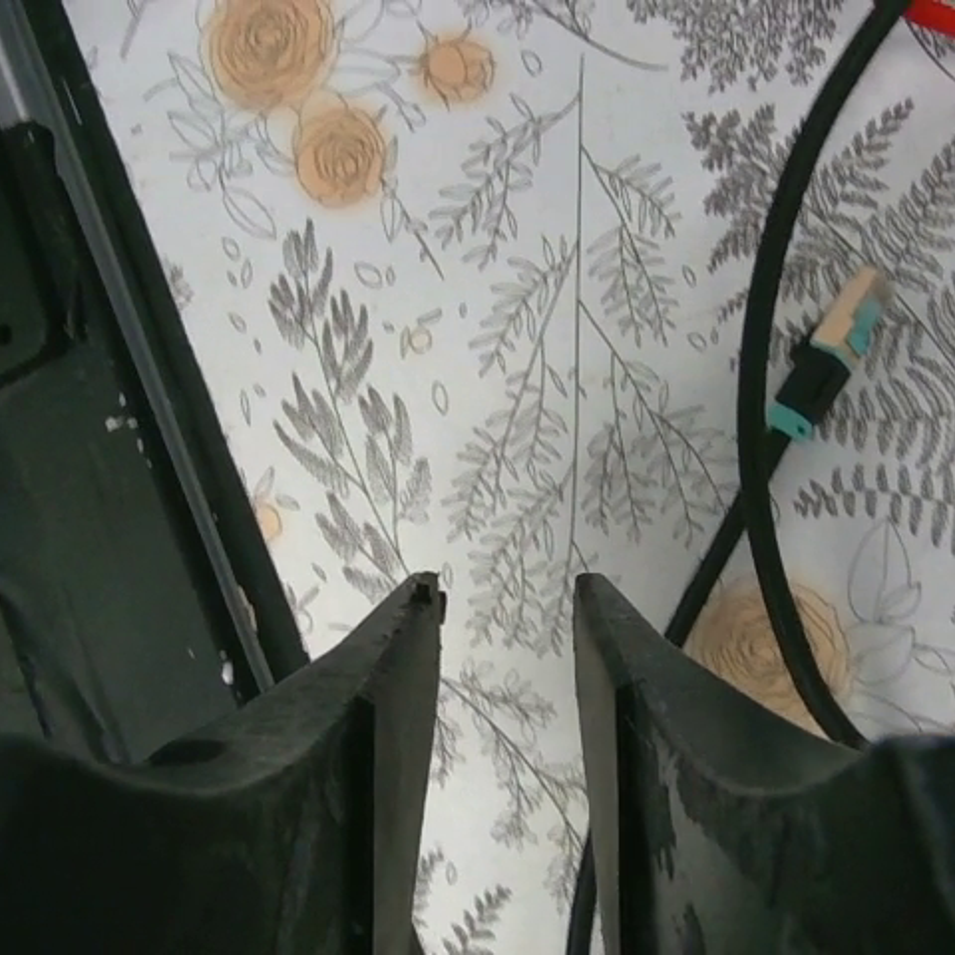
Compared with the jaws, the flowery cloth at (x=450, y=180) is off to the left.
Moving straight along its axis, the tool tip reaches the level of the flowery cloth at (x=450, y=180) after 13.0 cm.
